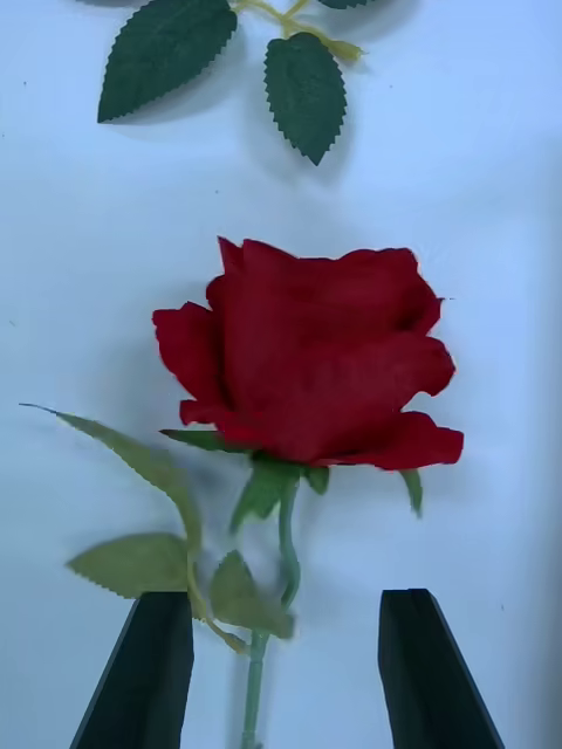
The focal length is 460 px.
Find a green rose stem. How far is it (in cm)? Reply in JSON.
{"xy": [258, 646], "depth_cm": 17.8}
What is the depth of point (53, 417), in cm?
17.4
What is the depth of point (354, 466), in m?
0.172
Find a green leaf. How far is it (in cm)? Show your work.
Pixel: (160, 48)
Edge pixels: (106, 75), (230, 8)
Size in pixels = √((230 - 106)² + (75 - 8)²) = 141 px
Real size ≈ 4.9 cm
Distance = focal length · real size / size in pixels = 460 · 4.9 / 141 = 16.0 cm
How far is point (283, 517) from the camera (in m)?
0.174
